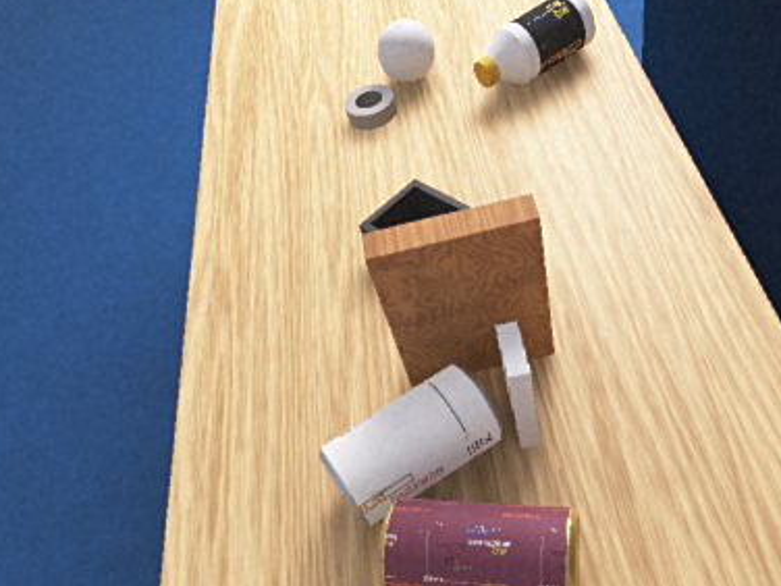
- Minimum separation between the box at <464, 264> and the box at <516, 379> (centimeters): 3
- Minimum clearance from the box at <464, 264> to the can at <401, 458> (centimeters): 2
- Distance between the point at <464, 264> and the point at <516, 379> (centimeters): 9
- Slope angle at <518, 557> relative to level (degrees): 22
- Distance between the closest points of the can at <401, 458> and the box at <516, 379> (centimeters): 1
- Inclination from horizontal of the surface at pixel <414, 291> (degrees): 90
